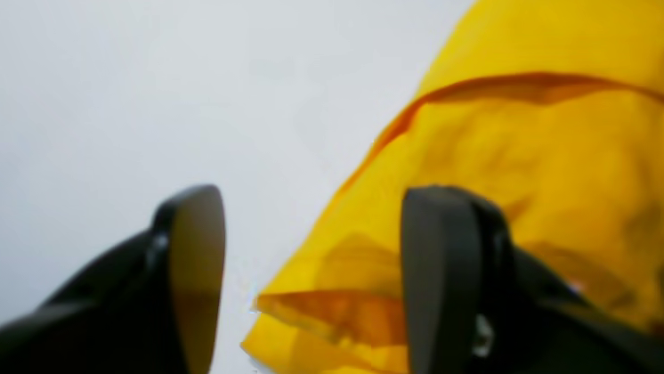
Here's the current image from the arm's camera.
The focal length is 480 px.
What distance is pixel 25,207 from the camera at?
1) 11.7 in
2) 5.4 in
1) 11.7 in
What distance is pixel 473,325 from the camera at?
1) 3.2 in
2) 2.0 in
1) 3.2 in
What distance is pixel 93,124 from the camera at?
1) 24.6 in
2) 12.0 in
2) 12.0 in
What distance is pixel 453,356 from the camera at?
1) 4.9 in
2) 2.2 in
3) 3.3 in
3) 3.3 in
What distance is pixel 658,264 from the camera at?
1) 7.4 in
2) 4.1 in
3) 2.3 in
1) 7.4 in
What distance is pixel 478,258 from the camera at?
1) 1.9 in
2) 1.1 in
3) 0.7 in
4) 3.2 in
4) 3.2 in
